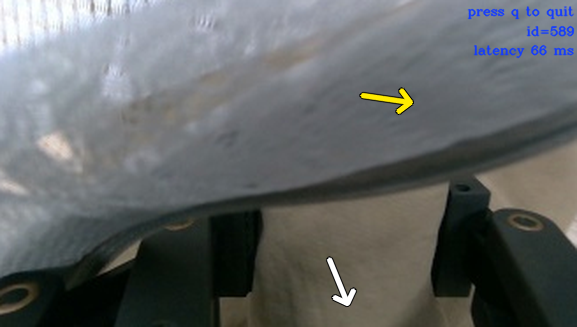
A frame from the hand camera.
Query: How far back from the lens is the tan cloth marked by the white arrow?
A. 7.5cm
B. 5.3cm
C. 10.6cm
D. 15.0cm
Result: A
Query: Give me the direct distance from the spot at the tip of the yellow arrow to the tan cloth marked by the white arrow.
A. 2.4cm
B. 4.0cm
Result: B
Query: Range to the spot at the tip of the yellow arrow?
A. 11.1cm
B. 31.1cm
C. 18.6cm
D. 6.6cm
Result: D
